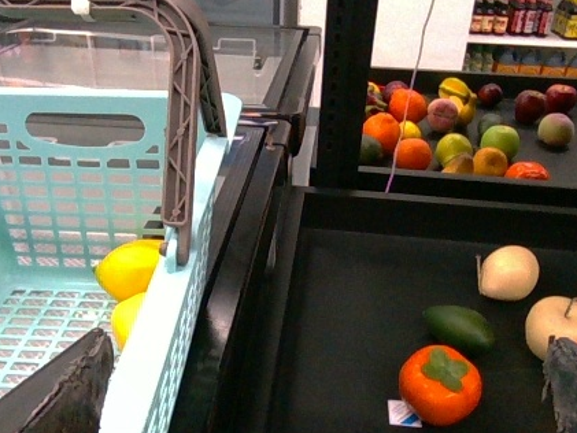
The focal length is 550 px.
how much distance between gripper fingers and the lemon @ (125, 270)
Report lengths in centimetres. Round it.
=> 39 centimetres.
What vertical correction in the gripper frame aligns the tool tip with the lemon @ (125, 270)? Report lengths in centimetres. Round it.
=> Down 19 centimetres.
